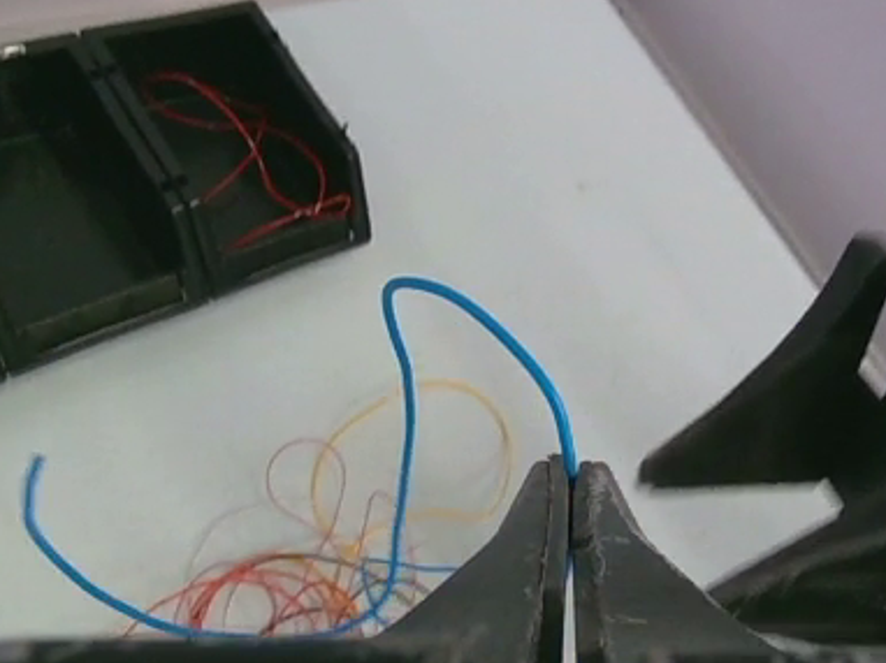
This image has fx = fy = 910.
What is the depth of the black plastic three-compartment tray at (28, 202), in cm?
54.4
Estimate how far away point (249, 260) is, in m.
0.591
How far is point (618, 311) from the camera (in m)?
0.754
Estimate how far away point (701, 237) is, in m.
0.837
